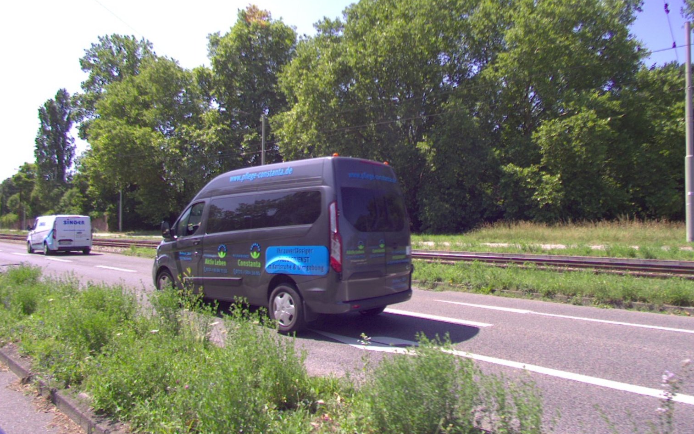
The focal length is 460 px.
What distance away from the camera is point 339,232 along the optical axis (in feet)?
18.0

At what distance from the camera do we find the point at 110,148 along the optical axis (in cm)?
4831

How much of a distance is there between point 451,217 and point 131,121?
174ft

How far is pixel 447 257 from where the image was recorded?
17.9ft

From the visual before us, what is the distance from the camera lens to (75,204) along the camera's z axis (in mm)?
62969

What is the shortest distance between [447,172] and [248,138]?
45528mm

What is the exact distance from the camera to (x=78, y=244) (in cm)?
2190

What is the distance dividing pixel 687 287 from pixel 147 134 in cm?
4840

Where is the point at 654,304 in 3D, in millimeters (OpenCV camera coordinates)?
(5609, 1541, 8239)

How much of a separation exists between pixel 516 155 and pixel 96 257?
92.5ft

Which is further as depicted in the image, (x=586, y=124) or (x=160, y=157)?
(x=160, y=157)

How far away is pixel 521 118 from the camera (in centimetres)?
4399

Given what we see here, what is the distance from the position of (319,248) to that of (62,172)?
285 feet

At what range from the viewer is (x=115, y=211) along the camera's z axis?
191 ft

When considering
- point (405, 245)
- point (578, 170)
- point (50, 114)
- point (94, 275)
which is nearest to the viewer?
point (405, 245)

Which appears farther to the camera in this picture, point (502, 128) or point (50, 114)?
point (50, 114)

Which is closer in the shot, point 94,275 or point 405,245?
point 405,245

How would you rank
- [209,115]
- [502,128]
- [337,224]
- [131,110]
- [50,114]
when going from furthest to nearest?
[50,114] > [131,110] > [209,115] > [502,128] > [337,224]

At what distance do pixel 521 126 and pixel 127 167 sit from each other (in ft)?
133

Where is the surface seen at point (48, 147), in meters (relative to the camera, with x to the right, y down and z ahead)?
(-48.81, -11.09, 75.83)

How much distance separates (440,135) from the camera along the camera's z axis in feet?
110

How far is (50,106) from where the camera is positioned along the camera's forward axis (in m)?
77.1

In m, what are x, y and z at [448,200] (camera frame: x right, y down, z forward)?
(1.25, -0.20, 5.58)
